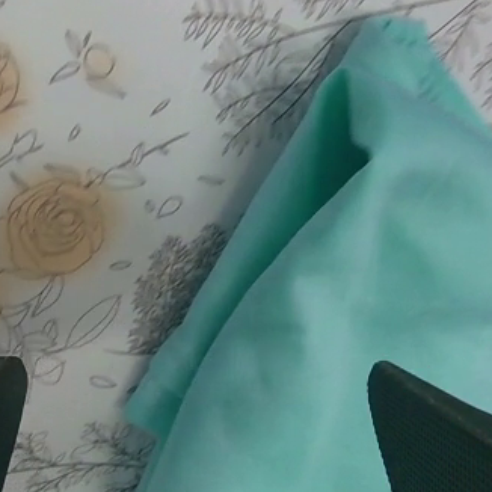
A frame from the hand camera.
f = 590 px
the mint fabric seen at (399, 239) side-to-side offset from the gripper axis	Right 6 cm
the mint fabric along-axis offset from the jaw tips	5 cm
